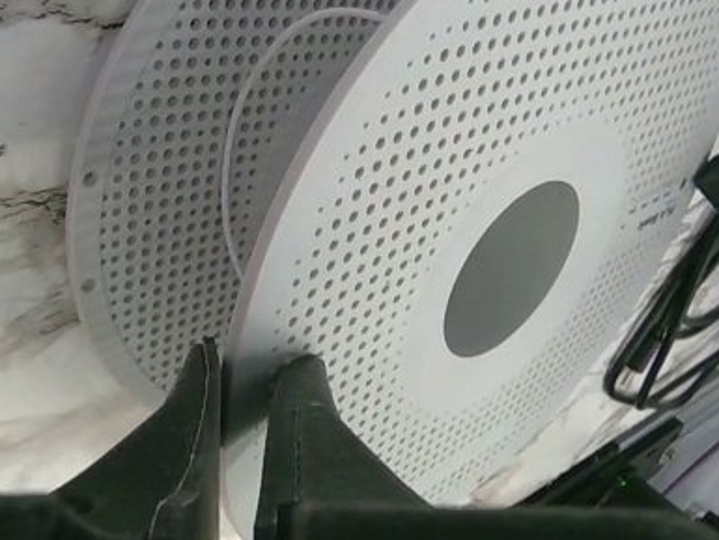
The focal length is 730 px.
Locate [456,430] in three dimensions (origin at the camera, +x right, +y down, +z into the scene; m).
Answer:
(0.028, 0.048, 0.219)

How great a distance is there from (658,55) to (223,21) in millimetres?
107

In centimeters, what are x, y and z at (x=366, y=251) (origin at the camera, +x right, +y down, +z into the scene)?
(0.1, -0.4, 14.2)

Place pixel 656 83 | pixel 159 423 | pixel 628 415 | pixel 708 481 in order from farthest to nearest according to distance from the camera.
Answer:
pixel 708 481
pixel 628 415
pixel 656 83
pixel 159 423

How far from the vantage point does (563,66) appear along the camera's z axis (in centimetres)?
16.0

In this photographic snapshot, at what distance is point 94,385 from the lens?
22.0 centimetres

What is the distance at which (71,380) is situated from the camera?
213 millimetres

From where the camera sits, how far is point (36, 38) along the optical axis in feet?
0.512

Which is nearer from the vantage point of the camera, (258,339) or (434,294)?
(258,339)

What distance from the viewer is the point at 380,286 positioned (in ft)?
0.499

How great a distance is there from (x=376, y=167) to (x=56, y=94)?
0.084 metres

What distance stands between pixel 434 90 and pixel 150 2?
75 mm

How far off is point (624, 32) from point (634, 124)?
36mm

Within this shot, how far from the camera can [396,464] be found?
0.198 meters

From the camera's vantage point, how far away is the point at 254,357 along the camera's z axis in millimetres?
130

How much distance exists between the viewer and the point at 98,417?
22.8 cm

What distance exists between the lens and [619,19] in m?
0.165

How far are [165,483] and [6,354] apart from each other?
0.449 ft

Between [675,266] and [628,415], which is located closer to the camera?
[675,266]

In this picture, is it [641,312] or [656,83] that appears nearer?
[656,83]

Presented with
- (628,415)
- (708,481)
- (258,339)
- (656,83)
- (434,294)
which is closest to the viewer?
(258,339)

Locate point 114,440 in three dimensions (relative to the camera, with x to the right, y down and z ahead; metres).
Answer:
(-0.082, 0.057, 0.238)

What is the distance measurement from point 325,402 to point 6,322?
11.6cm
